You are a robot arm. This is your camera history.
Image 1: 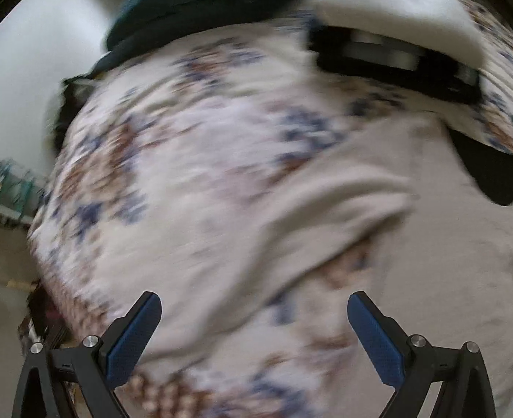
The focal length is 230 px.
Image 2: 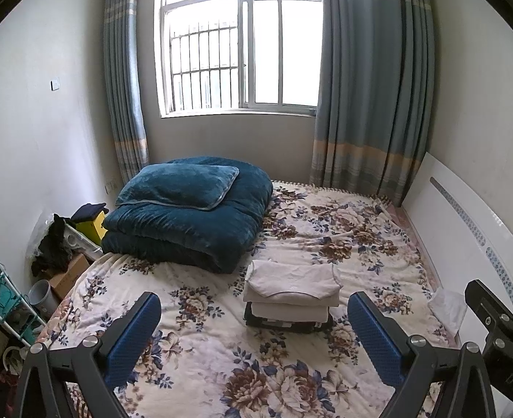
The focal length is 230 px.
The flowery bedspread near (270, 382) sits 542 mm from the camera.
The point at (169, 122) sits 1867 mm from the camera.
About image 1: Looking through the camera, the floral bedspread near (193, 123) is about 333 mm away.
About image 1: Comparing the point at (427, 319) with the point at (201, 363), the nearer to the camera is the point at (427, 319).
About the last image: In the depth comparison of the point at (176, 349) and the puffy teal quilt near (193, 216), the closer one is the point at (176, 349).
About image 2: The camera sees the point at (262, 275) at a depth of 714 mm.
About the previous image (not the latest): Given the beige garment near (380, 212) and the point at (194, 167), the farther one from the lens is the point at (194, 167).
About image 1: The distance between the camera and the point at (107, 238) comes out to 311 mm.
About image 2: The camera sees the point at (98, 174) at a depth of 1841 mm.
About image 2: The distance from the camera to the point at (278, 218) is 1240 mm.
